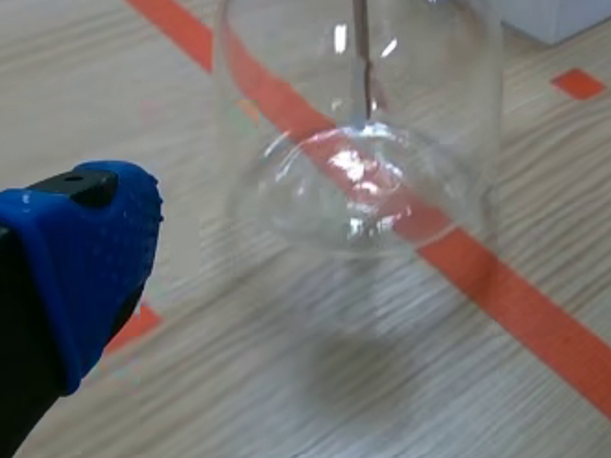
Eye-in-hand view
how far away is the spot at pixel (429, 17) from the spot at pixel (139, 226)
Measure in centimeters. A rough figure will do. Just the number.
12
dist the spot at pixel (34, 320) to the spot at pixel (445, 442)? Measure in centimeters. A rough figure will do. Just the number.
13
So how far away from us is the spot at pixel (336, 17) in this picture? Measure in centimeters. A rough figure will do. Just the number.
19
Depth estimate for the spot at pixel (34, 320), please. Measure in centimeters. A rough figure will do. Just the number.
9
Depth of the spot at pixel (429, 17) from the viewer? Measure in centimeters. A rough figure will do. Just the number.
19
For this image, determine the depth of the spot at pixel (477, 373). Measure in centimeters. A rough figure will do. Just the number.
20
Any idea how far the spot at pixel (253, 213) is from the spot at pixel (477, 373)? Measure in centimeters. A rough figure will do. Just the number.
9
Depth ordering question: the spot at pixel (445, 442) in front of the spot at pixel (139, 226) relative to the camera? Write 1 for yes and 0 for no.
0
